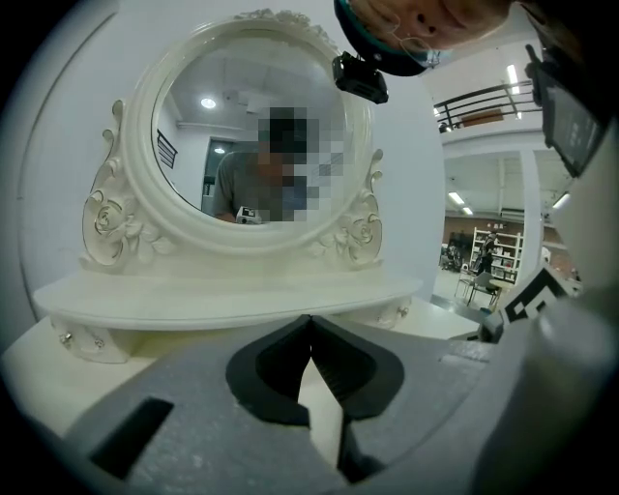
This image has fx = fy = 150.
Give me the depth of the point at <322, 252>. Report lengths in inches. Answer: 11.7in
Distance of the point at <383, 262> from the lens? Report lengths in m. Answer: 0.443m
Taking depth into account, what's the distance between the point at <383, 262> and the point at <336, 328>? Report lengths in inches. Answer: 16.8in
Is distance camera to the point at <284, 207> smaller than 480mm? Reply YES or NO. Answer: YES
